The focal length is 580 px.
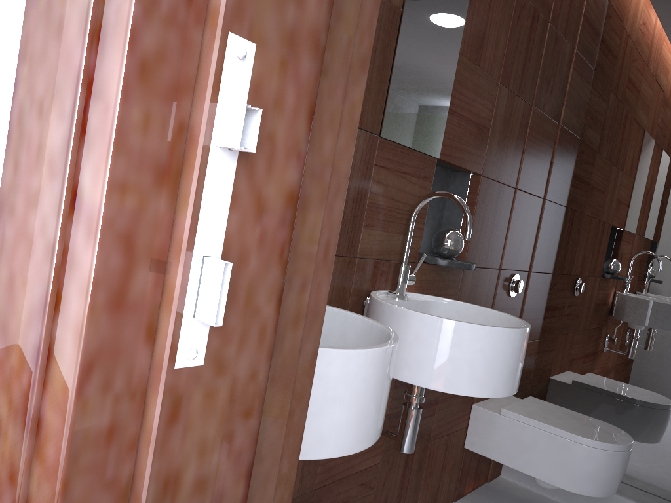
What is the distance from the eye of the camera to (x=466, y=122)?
72.6 inches

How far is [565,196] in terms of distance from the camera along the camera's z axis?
8.75 ft

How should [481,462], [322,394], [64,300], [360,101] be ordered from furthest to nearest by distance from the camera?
[481,462], [322,394], [360,101], [64,300]

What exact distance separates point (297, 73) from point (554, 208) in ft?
8.31

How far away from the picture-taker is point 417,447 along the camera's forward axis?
199cm

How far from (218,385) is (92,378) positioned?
56 mm

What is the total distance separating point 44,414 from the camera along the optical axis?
23 cm

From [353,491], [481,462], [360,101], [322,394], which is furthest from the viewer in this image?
[481,462]

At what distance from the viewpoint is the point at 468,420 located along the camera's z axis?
2289 millimetres

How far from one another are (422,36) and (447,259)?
2.22ft

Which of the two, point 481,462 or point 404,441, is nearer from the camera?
point 404,441

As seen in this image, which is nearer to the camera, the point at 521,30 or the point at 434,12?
the point at 434,12

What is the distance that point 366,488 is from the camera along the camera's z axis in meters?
1.77

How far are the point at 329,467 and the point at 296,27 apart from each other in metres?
1.50

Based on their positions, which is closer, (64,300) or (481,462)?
(64,300)

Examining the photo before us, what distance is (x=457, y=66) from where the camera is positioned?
1.73 metres

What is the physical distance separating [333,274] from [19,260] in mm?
1215

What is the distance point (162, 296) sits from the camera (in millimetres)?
237

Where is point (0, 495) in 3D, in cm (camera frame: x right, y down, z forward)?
(-14, 10, 24)

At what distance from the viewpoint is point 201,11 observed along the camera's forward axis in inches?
9.0

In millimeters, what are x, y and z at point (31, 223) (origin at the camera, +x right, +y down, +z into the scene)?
(-124, -11, 236)

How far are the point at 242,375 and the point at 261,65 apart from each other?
138 mm

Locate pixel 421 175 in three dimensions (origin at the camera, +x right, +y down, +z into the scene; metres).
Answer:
(0.25, -0.22, 1.69)
